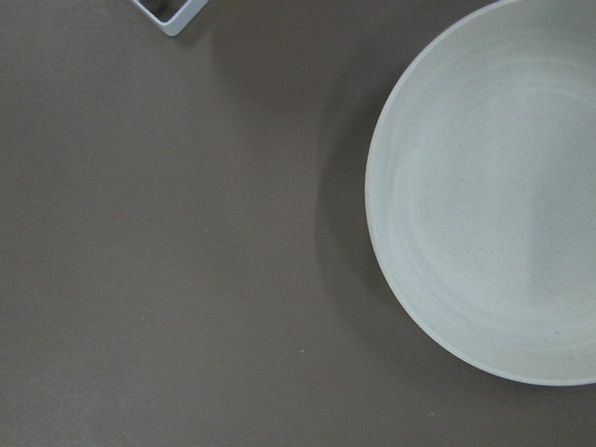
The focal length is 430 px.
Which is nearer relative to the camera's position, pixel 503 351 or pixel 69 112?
pixel 503 351

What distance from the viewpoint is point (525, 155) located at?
0.806 feet

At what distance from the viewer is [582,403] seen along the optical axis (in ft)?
0.818

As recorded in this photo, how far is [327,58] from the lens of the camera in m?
0.252

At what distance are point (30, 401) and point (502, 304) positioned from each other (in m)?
0.283

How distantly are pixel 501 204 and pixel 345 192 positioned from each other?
8.8 cm

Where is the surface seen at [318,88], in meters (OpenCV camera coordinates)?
(0.012, -0.081, 0.253)

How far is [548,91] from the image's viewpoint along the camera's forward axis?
24.5 centimetres

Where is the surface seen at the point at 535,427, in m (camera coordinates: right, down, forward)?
(0.138, 0.117, 0.250)

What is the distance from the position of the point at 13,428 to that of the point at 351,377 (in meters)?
0.205

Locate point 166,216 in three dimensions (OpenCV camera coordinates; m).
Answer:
(-0.078, -0.006, 0.256)

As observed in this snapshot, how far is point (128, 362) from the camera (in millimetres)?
256

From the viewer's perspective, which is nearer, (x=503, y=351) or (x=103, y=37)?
(x=503, y=351)

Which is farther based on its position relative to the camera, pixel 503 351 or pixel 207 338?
pixel 207 338

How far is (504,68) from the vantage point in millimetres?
244

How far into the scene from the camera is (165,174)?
0.256 metres

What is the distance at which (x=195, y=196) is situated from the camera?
0.255 meters

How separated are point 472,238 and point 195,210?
16.1cm

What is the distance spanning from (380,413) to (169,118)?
21.2cm

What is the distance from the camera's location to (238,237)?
254 millimetres

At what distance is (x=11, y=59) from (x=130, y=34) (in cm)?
7.4
